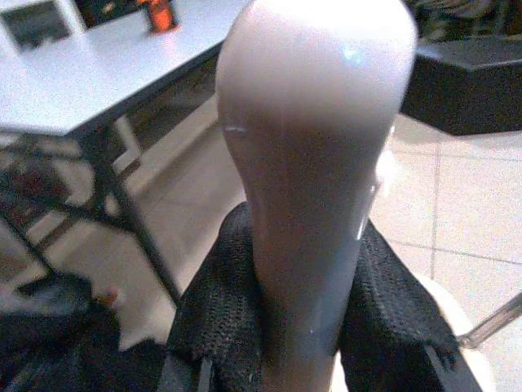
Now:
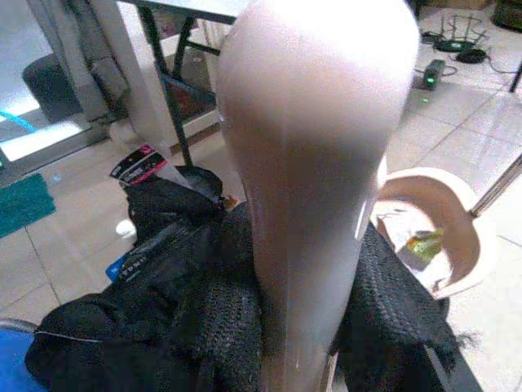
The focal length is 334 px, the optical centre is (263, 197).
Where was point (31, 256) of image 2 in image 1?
out of view
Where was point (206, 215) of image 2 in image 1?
[72, 334]
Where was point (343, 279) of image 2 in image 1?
on the gripper
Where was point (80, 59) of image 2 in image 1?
out of view
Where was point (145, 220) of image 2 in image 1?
out of view
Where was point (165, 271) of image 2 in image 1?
out of view
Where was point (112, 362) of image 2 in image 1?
out of view
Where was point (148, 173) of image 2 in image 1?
out of view
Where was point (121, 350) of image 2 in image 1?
out of view
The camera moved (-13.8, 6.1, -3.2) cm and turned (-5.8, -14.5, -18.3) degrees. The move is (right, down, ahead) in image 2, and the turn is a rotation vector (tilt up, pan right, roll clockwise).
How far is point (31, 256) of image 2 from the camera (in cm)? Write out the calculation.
Match in image 1: out of view, so can't triangulate
Depth ≈ 112.8 cm
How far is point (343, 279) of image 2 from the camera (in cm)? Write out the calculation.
Match in image 1: it moves with the camera, so can't triangulate
Depth ≈ 6.0 cm
